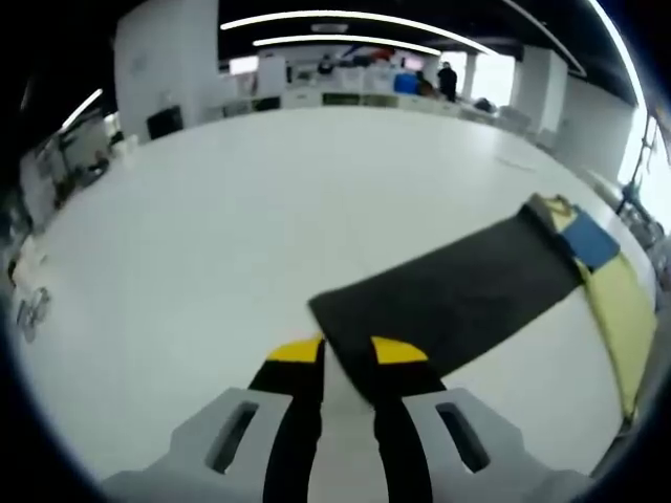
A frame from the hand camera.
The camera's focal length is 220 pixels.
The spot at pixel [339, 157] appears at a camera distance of 34.7 centimetres.
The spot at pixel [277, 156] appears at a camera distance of 35.3 centimetres.
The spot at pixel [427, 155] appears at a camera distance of 38.6 centimetres.
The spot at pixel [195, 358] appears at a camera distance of 11.1 centimetres.
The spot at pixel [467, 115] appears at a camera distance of 212.1 centimetres.
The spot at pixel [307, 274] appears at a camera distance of 17.1 centimetres.
